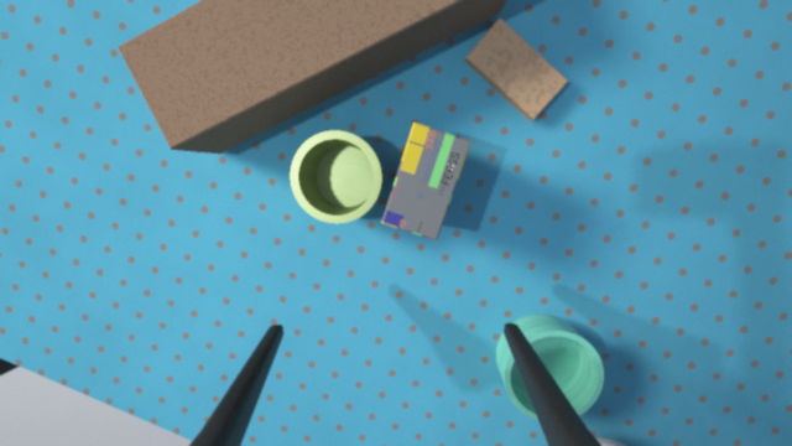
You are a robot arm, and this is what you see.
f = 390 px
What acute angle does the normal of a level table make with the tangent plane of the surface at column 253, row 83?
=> 90°
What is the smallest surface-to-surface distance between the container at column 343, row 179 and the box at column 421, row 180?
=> 7mm
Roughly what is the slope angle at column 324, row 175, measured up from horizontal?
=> 0°
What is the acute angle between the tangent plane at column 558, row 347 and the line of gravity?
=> 90°
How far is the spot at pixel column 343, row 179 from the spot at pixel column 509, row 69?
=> 115mm
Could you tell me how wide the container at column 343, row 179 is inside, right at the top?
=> 41mm
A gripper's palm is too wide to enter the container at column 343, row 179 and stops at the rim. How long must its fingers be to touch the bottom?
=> 32mm
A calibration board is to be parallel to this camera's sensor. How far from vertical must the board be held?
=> 82°
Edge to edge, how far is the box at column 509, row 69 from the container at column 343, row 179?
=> 75mm
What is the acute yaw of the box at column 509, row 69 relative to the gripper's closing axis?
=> 41°
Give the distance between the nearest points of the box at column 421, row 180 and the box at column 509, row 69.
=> 40mm
